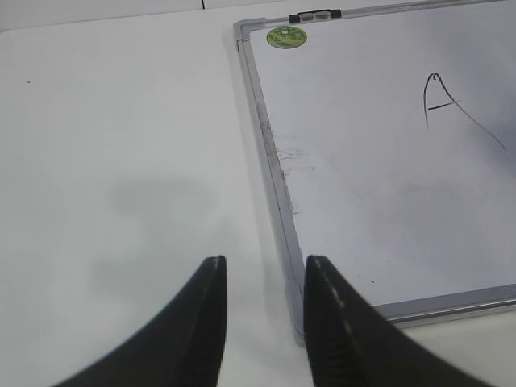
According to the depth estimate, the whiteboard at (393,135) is forty-two centimetres from the camera.
